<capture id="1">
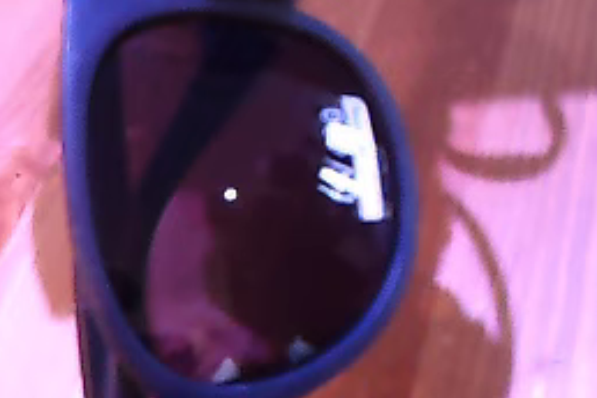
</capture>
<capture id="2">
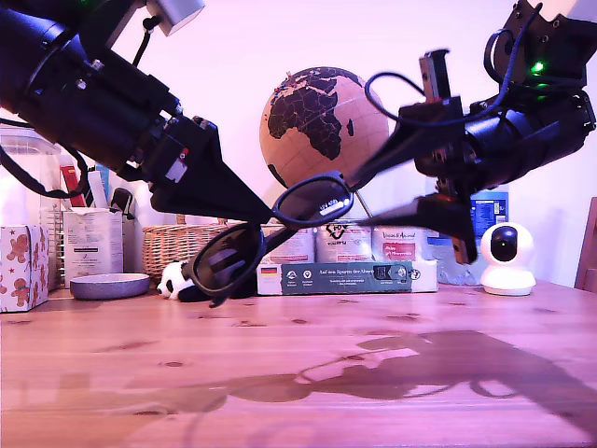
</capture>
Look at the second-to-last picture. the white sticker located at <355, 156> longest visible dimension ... 1.5 centimeters.
